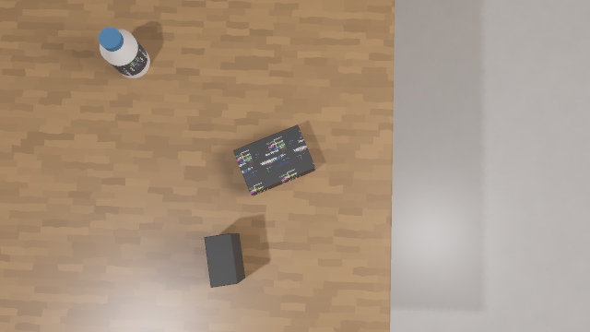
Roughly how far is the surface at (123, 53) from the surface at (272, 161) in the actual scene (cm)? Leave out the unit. 25.4
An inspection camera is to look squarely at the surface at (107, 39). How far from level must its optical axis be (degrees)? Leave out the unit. 90
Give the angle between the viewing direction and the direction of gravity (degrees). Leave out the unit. 7
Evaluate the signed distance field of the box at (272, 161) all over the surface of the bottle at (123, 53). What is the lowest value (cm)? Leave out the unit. 19.0
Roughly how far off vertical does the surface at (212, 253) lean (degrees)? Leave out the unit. 90
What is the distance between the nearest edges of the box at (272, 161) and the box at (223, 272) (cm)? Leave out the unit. 5.8
